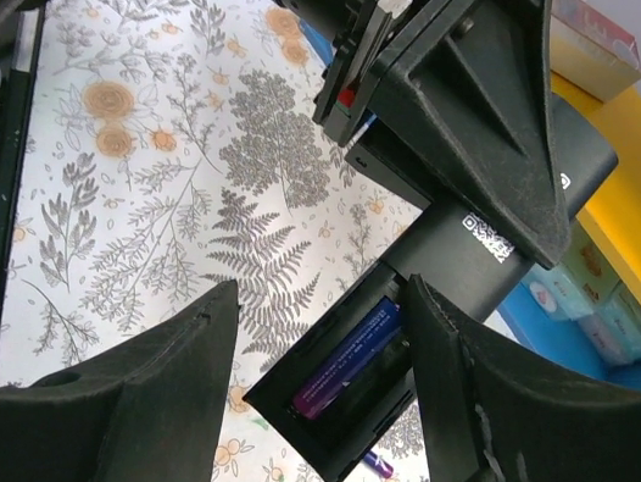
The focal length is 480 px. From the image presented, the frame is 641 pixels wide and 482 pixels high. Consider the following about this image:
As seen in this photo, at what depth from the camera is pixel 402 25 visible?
13.5 cm

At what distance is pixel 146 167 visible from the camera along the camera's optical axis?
0.39 m

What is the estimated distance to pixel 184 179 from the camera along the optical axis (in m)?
0.40

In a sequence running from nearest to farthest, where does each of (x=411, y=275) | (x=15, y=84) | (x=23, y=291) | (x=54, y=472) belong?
(x=54, y=472) < (x=411, y=275) < (x=23, y=291) < (x=15, y=84)

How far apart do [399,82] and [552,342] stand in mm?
429

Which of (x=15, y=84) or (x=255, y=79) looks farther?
(x=255, y=79)

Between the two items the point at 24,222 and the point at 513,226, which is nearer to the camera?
the point at 513,226

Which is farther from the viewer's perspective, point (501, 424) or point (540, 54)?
point (540, 54)

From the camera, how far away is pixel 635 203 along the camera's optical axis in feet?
1.29

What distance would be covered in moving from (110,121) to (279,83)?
171 mm

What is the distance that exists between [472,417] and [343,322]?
6.8 cm

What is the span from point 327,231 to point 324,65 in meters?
0.20

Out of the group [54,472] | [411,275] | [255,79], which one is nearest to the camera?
[54,472]

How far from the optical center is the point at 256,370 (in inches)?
14.29

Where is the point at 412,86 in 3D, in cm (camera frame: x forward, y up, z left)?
(13.1, 4.3, -2.6)

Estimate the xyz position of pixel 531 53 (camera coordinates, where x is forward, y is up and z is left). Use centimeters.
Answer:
(15.5, 6.2, -7.0)

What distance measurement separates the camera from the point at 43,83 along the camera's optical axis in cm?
38.4

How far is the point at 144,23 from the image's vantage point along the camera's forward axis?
446mm

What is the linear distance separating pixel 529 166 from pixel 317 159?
1.064 ft

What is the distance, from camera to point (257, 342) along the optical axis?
1.219ft

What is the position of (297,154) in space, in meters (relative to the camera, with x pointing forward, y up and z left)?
(0.457, 0.083, 0.021)

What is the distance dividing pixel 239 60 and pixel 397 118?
37.7 centimetres

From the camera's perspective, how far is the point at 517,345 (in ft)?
0.31
